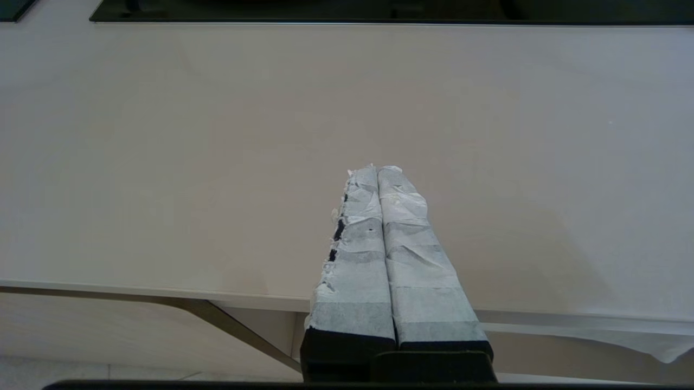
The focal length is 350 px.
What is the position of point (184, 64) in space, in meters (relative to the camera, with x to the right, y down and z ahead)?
(-0.158, -0.131, 0.338)

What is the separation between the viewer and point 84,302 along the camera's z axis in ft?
0.781

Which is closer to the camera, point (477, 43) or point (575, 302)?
point (575, 302)

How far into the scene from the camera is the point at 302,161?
276mm

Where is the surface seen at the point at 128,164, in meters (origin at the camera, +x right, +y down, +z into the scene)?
(-0.175, -0.028, 0.280)

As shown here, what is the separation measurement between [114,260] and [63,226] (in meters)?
0.053

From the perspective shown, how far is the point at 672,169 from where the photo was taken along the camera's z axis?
261 millimetres

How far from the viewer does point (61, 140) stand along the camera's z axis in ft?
0.968

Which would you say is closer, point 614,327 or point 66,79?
point 614,327

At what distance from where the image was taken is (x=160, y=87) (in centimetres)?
32.4

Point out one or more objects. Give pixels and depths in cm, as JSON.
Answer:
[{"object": "bare counter", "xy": [216, 135], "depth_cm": 29.3}]

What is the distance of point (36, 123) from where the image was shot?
30.6 centimetres

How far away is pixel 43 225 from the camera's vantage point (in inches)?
10.00

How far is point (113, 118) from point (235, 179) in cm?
13.6

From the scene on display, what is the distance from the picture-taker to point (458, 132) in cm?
28.6

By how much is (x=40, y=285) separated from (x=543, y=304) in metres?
0.325

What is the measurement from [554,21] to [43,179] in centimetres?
48.9
